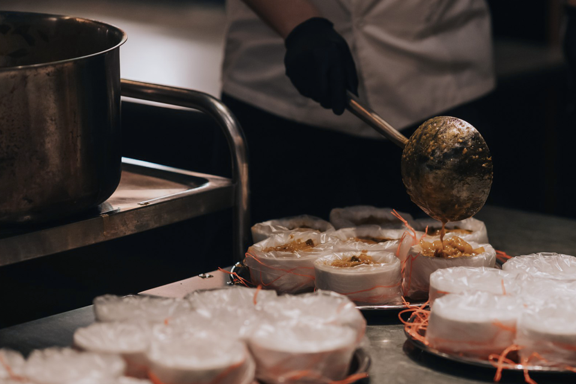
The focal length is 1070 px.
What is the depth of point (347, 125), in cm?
192.3
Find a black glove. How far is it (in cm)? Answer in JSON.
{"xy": [321, 64], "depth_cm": 166.2}
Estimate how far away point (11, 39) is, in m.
1.480
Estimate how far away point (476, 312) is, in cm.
120.3
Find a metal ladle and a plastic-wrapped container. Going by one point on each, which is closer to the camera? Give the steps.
Metal ladle: pixel (439, 164), depth ≈ 138.8 cm
Plastic-wrapped container: pixel (314, 310), depth ≈ 120.1 cm
Depths: 120.1 < 138.8
Closer to the camera: plastic-wrapped container
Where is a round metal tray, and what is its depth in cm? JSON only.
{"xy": [246, 277], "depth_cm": 145.6}
